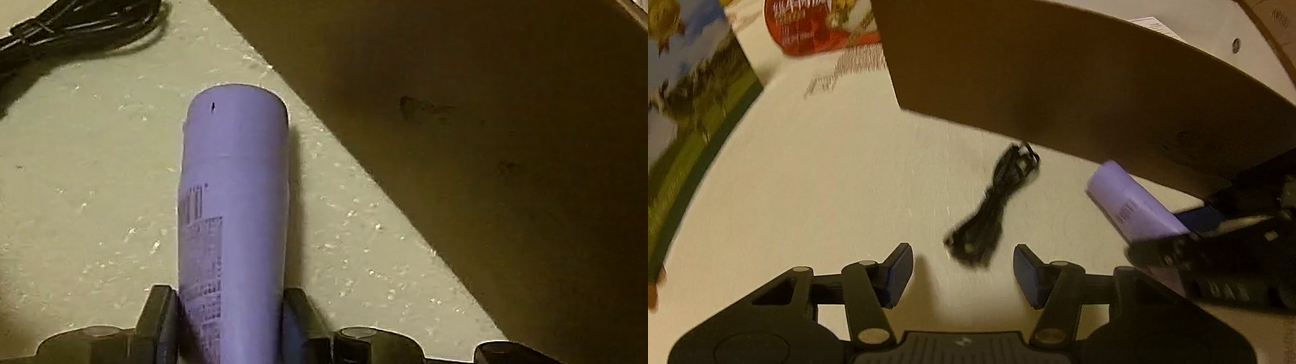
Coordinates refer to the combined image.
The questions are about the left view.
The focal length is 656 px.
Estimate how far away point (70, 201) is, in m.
0.196
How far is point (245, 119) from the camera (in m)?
0.149
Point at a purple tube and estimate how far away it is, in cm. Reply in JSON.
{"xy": [234, 207], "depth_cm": 13.7}
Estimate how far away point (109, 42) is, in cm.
21.3
